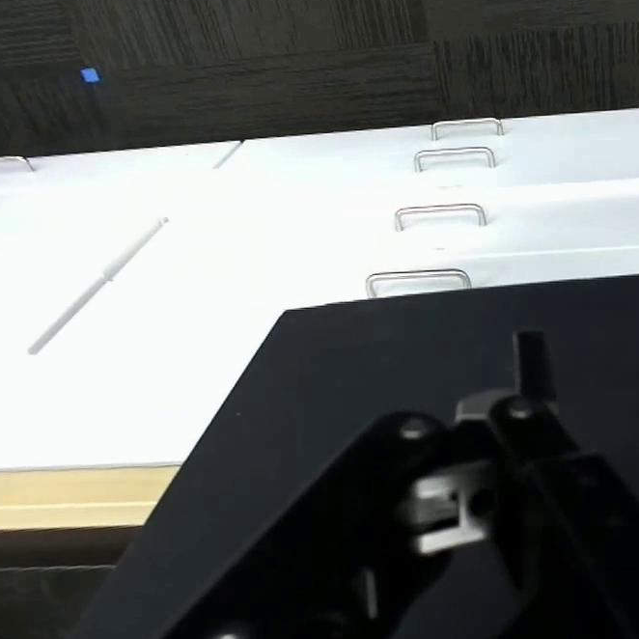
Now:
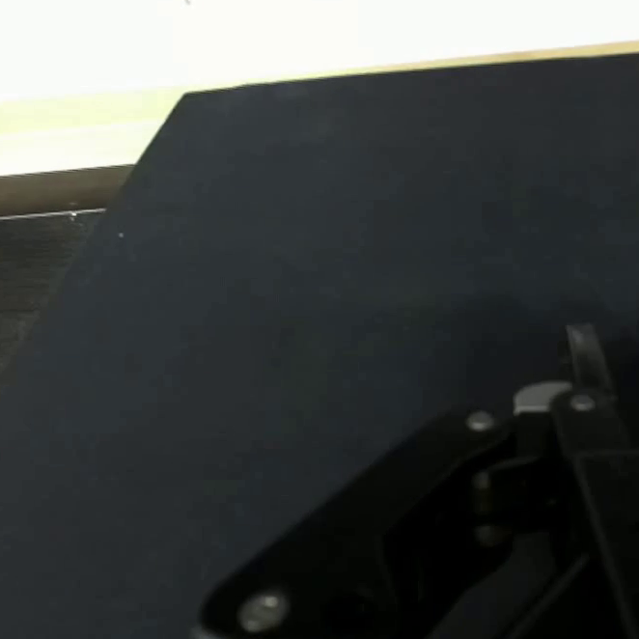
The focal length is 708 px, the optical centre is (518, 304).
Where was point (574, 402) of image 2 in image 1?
on the gripper
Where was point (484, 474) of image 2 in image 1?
on the gripper
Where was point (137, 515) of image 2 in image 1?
out of view
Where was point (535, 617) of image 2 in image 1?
on the gripper
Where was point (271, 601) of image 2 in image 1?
on the gripper
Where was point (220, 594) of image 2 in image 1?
on the gripper
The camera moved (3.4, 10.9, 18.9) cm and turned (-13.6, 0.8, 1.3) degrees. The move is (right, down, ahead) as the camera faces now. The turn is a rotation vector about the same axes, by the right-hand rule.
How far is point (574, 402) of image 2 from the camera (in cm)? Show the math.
In image 1: it moves with the camera, so can't triangulate
Depth by eye ≈ 12.7 cm
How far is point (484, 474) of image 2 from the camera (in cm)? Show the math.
In image 1: it moves with the camera, so can't triangulate
Depth by eye ≈ 11.2 cm
